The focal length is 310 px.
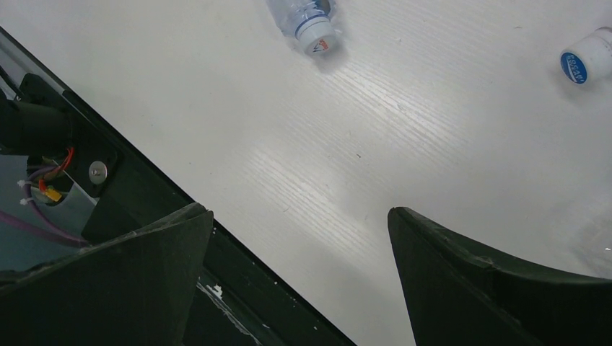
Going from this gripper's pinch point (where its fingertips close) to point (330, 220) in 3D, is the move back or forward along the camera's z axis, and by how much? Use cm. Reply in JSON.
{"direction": "forward", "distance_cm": 14.8}

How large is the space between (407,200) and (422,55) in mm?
129

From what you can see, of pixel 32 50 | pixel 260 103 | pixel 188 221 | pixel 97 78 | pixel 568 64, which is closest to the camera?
pixel 188 221

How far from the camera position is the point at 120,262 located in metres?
0.079

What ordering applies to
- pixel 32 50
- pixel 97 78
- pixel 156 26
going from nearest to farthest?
pixel 156 26, pixel 97 78, pixel 32 50

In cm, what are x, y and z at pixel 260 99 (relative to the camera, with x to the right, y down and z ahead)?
(-4.4, -7.4, 32.0)

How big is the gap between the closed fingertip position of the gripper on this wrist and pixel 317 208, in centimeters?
15.4

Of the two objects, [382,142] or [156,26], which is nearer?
[382,142]

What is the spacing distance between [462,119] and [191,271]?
241 mm

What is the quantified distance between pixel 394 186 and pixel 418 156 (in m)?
0.033

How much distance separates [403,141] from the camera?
0.277m

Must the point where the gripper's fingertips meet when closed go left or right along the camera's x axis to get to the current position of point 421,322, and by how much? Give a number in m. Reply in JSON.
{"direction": "right", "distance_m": 0.044}

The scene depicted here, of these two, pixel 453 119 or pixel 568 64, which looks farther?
pixel 453 119

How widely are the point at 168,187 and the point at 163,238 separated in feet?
0.915

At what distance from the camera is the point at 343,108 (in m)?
0.294

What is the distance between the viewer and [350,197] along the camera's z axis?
292 mm

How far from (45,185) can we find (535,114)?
0.546 metres

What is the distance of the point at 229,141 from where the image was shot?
33.2 centimetres

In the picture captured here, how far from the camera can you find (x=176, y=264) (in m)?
0.111

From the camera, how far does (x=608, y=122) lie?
0.758 ft

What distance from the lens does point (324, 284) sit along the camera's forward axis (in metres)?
0.300

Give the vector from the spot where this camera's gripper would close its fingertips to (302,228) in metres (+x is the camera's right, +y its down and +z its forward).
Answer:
(0.002, 0.037, 0.157)

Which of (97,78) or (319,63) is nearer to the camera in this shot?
(319,63)

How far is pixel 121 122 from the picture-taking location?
379mm

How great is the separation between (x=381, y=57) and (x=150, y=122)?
10.57 inches

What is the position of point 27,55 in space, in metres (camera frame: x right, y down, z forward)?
(-0.390, -0.164, 0.434)

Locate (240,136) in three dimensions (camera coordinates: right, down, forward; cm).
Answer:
(-6.6, -3.7, 32.8)
